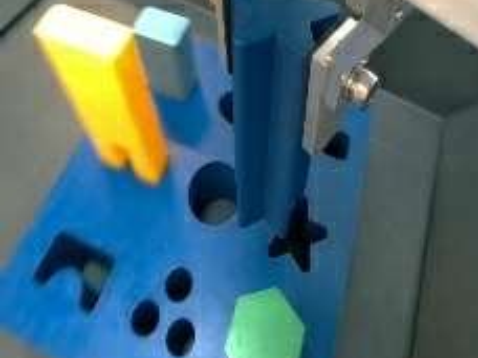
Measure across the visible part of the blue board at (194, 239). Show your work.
True size ~ 22.6 cm
Edge pixels: (58, 182), (341, 300)
Apparent size = sqrt((341 - 58)**2 + (300 - 182)**2) = 307 px
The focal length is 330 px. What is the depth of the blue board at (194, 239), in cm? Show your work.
Distance from the camera = focal length * true size / apparent size = 330 * 22.6 / 307 = 24.3 cm
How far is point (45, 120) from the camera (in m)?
0.35
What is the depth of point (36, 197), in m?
0.31
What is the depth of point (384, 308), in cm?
27.0
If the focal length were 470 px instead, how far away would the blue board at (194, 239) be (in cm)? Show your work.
Distance from the camera = focal length * true size / apparent size = 470 * 22.6 / 307 = 34.6 cm
